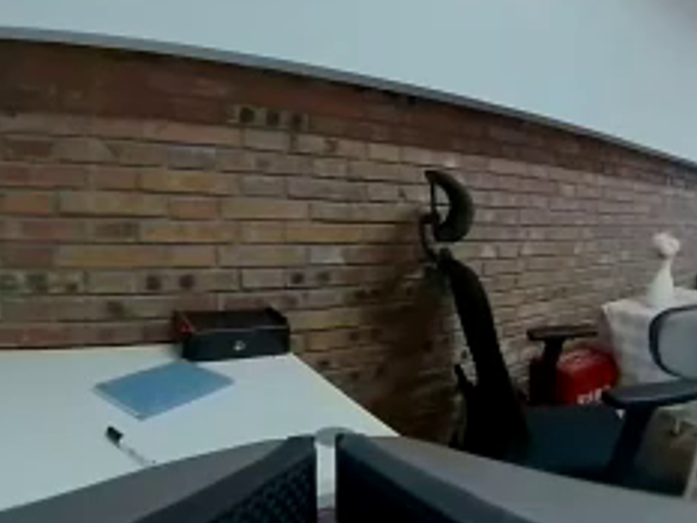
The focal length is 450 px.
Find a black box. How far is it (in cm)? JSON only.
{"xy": [207, 336], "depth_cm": 92.5}
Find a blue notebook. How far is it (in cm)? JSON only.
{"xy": [163, 390], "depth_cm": 75.6}
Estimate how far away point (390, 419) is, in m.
1.335
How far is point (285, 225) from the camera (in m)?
1.159
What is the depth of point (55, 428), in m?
0.581
